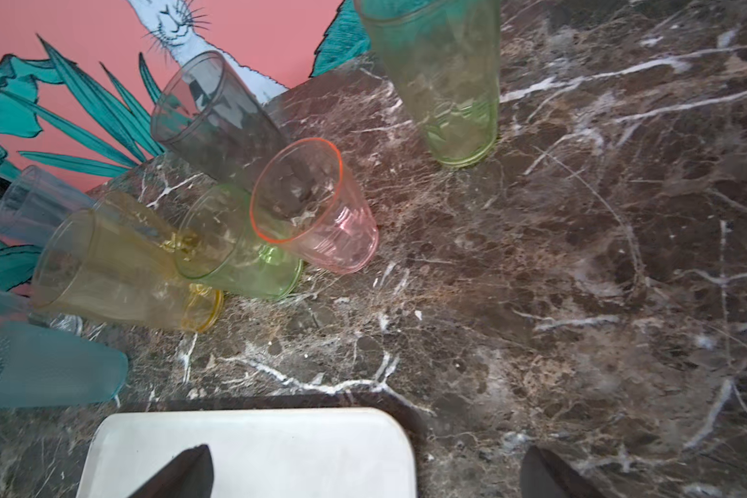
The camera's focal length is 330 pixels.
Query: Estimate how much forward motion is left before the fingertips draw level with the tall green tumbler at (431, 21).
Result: around 156 mm
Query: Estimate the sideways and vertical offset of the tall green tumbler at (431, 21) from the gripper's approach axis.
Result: right: 39 mm, up: 125 mm
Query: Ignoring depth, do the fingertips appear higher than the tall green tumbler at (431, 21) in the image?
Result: no
